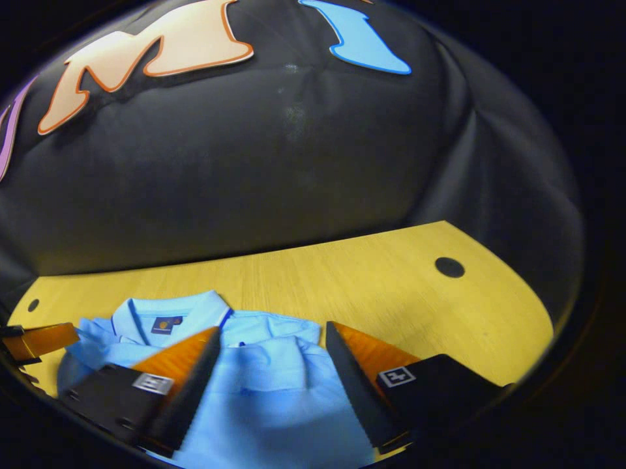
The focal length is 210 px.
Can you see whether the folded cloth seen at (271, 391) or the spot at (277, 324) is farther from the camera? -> spot at (277, 324)
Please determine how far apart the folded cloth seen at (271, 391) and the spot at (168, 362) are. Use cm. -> 9.9
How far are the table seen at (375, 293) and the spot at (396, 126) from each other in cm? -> 29.7
